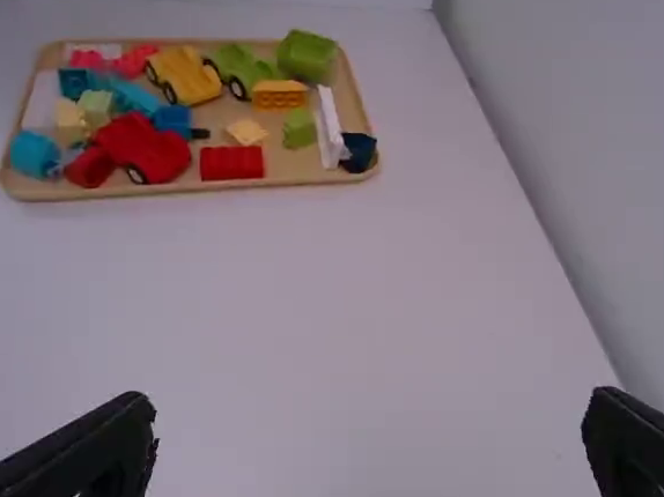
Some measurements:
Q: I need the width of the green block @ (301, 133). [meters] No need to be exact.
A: 0.04 m
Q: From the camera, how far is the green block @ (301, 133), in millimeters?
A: 507 mm
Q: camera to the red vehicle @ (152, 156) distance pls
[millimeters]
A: 446 mm
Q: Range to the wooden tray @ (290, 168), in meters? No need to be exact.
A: 0.50 m
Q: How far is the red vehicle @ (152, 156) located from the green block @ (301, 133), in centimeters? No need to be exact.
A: 16 cm
